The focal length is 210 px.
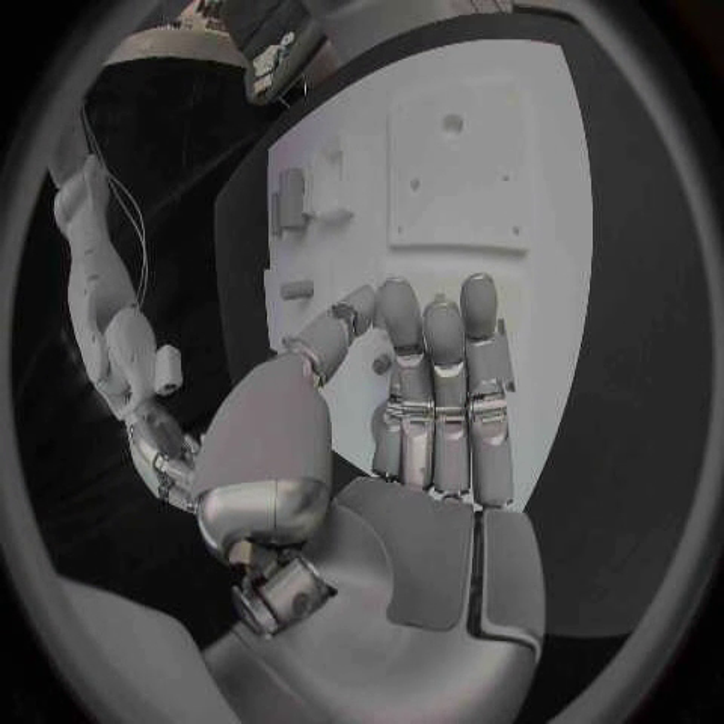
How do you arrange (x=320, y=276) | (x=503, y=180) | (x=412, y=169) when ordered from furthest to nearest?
(x=320, y=276)
(x=412, y=169)
(x=503, y=180)

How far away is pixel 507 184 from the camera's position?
10.0 cm

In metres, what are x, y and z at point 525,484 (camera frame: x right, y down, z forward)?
(0.145, 0.088, 0.140)

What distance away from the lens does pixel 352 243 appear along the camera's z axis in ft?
0.64

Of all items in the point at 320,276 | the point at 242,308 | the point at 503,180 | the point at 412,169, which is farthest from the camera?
the point at 242,308

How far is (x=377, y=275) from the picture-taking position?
0.612 ft

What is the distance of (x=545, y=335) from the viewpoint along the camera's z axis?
113mm

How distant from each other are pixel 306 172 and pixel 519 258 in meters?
0.23

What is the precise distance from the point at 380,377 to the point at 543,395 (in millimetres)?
151

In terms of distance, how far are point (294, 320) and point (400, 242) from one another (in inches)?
6.39

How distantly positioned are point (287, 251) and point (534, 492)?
370 mm

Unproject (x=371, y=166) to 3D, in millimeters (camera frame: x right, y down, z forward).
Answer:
(6, -149, 161)

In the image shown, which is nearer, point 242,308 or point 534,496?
point 534,496

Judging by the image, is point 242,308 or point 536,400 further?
point 242,308

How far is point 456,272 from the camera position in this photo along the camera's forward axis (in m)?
0.14

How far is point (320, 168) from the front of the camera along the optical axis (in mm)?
181

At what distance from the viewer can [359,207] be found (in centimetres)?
18.0

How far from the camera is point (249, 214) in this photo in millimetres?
311

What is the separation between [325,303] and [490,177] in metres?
0.18

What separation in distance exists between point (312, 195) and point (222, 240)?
40.5cm

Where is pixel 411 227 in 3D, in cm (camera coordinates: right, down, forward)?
(3.7, -8.8, 15.0)

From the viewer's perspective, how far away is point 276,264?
0.28 metres

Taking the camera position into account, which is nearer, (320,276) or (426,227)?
(426,227)
